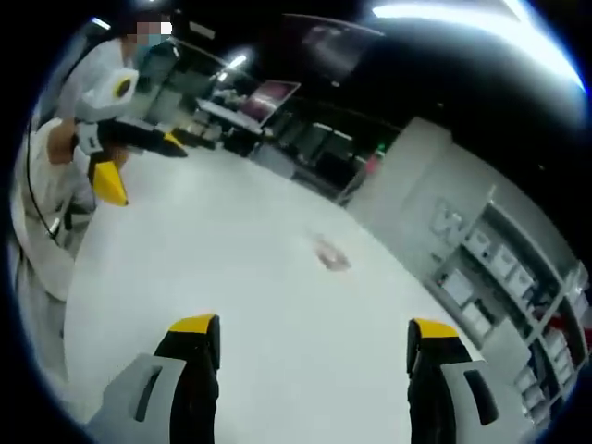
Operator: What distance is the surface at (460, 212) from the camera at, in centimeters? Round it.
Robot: 209 cm.
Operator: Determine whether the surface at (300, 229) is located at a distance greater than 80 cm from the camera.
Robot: No.
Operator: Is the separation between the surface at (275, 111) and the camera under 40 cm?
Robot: No.
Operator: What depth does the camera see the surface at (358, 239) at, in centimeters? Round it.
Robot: 82 cm.
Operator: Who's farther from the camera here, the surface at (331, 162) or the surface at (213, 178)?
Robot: The surface at (331, 162).
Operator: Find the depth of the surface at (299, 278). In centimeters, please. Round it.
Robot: 30 cm.
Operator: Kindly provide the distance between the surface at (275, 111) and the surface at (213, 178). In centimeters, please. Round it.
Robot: 40 cm.
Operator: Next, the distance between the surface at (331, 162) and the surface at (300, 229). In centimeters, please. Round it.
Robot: 325 cm.
